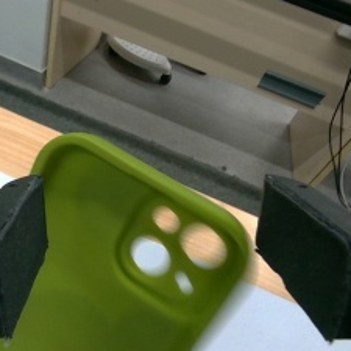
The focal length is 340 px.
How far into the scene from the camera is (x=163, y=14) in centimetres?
115.8

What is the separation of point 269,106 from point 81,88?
3.522 ft

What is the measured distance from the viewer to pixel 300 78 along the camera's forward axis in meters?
1.21

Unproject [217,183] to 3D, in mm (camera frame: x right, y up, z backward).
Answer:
(160, -31, -1378)

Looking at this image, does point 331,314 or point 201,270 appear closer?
point 331,314

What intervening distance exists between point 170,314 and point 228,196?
1.25 m

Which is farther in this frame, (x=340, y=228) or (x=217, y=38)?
(x=217, y=38)

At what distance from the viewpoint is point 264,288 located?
28.6cm

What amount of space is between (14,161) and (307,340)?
0.28 m

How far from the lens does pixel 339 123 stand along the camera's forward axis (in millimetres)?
1272

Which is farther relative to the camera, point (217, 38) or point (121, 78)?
point (121, 78)

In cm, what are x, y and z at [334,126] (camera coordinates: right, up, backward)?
(54.9, 17.0, -128.5)

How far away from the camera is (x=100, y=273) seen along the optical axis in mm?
125

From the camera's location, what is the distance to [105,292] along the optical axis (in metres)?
0.12

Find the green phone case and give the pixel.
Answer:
[105,270]

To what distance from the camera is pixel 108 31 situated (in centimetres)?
123.5

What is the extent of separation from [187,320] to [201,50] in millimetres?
1200

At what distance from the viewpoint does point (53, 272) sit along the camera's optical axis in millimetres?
126
